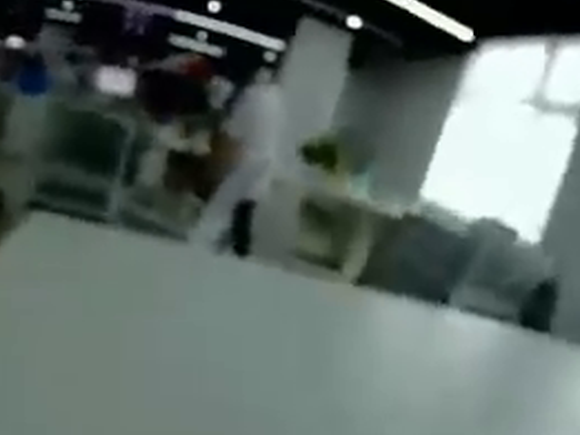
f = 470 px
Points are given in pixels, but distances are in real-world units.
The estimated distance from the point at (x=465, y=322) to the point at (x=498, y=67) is 349.2 centimeters.
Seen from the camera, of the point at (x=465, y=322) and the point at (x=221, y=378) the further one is the point at (x=465, y=322).
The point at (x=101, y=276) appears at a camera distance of 63.8 centimeters.
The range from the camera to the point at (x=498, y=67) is 378.4 centimeters.
